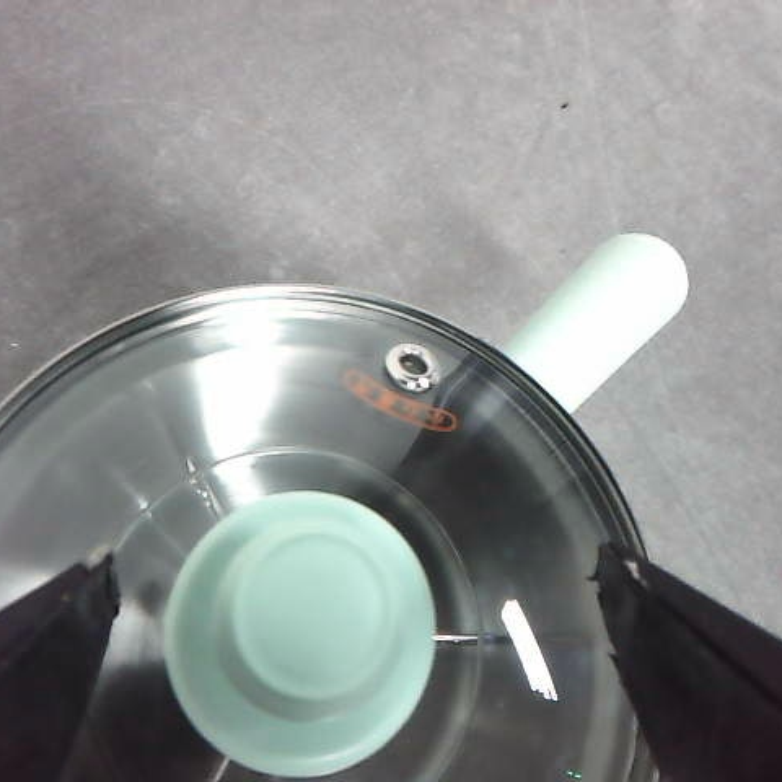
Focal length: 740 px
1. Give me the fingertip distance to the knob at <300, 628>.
14 millimetres
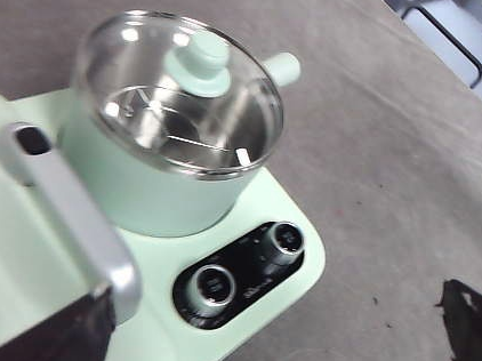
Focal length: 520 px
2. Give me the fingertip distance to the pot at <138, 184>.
248 millimetres
